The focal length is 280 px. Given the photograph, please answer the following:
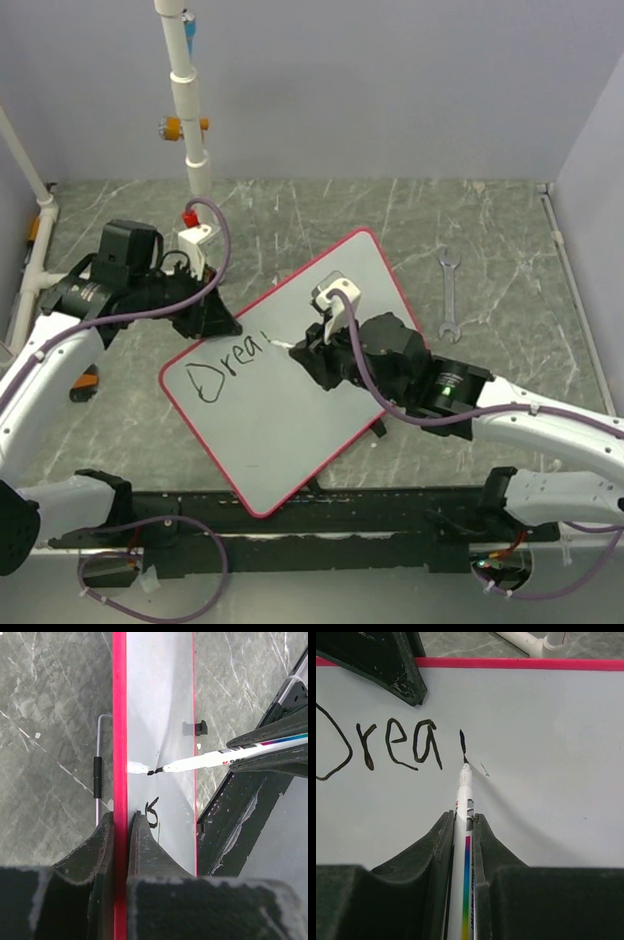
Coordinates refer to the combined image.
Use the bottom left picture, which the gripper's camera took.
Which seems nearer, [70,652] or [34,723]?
[34,723]

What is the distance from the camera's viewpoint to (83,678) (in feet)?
1.160

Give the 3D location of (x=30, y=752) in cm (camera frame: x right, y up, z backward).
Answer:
(-14.5, 3.9, -31.7)

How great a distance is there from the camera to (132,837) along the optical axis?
0.359 ft

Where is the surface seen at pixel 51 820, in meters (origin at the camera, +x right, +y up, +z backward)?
(-0.123, -0.041, -0.326)

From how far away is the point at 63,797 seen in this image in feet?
1.095

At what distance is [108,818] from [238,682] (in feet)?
1.494

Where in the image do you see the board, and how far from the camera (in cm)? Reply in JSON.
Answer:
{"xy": [159, 709], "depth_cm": 19.0}

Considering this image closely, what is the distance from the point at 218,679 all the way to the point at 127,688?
382mm

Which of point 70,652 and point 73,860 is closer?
point 73,860

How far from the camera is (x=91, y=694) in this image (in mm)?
358

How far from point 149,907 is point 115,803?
0.319ft

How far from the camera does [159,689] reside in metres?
0.190

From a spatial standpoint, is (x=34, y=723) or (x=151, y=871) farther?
(x=34, y=723)

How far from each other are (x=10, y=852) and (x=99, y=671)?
0.827 ft

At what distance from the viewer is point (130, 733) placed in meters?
0.138

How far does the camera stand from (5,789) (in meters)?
0.301

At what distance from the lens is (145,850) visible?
92mm
